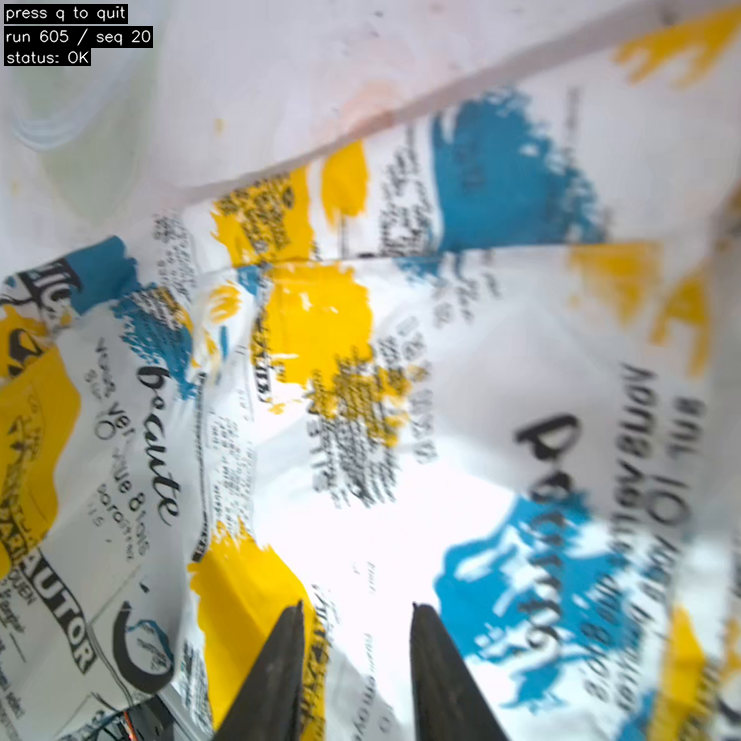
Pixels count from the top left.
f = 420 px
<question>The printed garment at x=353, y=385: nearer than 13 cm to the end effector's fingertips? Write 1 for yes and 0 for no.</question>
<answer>1</answer>
